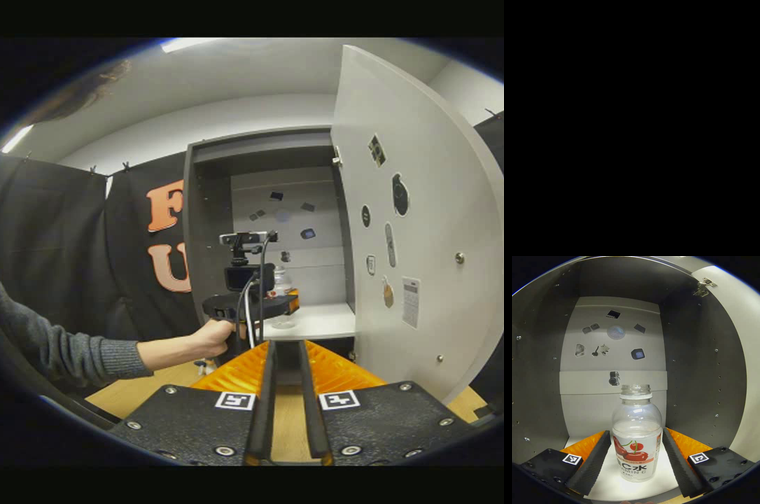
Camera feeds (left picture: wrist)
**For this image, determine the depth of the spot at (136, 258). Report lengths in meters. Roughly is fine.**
1.15 m

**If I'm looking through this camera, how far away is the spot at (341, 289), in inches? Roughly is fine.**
33 in

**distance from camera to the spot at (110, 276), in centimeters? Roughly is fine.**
108 cm

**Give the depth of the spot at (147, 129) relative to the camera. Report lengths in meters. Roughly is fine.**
1.45 m

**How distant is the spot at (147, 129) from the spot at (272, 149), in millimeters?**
1572 mm

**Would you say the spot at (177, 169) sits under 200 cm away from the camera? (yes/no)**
yes

